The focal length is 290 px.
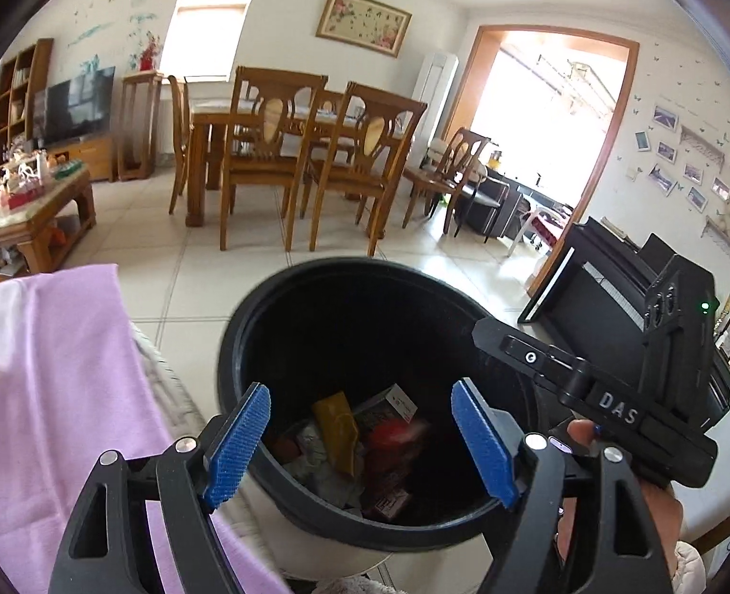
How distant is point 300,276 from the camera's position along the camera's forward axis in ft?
0.883

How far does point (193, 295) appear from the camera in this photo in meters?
1.229

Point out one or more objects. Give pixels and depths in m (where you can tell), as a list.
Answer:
- purple cloth (57, 396)
- cluttered coffee table (37, 200)
- black round trash bin (347, 286): 0.309 m
- yellow wrapper (338, 427)
- black piano (606, 286)

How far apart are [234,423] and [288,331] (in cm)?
19.5

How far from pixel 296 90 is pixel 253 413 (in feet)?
4.814

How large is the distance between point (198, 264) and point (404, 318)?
4.706 feet

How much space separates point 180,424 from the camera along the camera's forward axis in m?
0.134

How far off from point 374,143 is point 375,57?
7.355 feet

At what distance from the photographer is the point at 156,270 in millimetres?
1270

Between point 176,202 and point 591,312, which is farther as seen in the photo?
point 176,202

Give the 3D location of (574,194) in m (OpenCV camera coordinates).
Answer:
(3.251, -1.631, 3.528)

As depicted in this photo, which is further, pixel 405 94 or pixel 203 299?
pixel 405 94

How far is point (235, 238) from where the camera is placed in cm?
168.3

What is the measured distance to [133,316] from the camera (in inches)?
39.98

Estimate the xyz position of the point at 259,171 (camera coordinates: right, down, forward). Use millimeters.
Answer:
(-569, -688, 1437)

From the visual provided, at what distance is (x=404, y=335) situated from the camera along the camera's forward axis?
0.351 meters

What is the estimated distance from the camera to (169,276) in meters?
1.274

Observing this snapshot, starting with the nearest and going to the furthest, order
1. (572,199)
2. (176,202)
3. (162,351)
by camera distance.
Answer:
(162,351) < (176,202) < (572,199)
